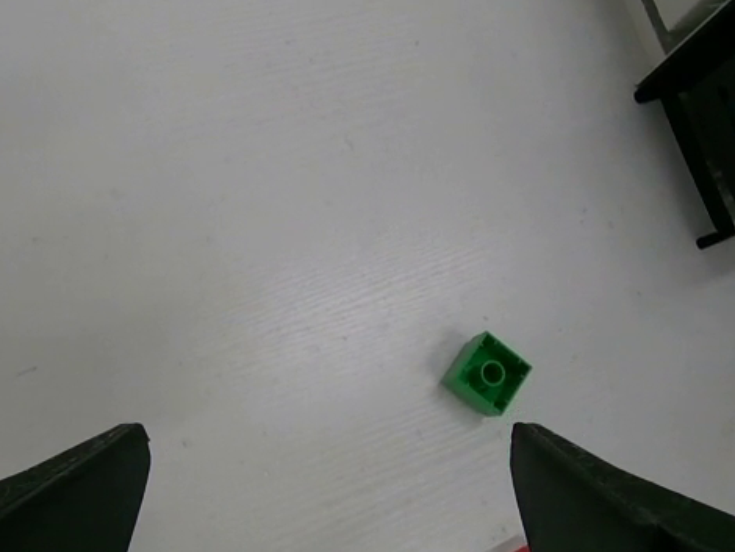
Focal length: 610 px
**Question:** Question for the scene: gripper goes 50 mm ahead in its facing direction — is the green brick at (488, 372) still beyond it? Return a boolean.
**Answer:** true

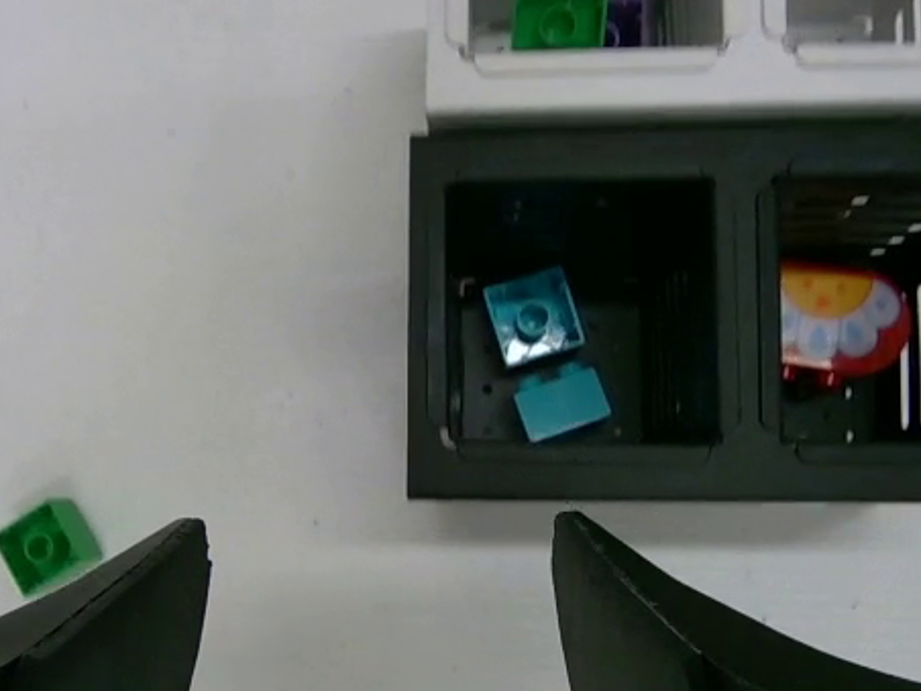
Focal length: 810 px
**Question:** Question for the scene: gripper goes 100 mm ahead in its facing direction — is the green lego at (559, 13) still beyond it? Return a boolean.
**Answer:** true

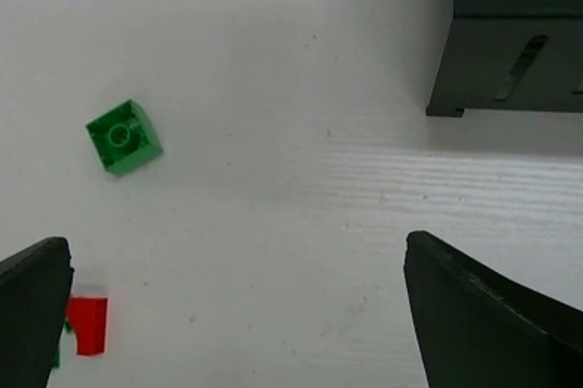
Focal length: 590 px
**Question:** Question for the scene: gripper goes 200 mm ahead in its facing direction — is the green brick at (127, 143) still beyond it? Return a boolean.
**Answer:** false

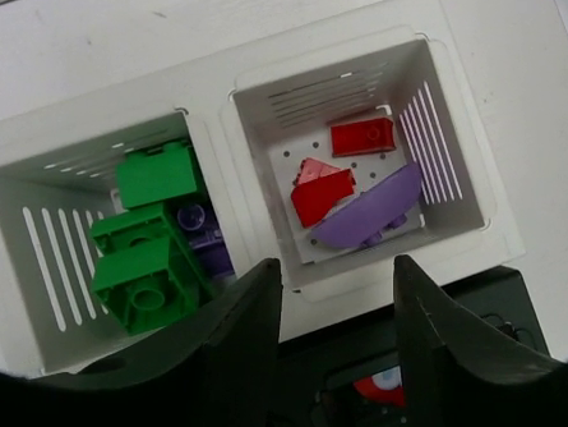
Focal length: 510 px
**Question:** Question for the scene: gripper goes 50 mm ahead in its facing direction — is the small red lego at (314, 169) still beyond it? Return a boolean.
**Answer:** true

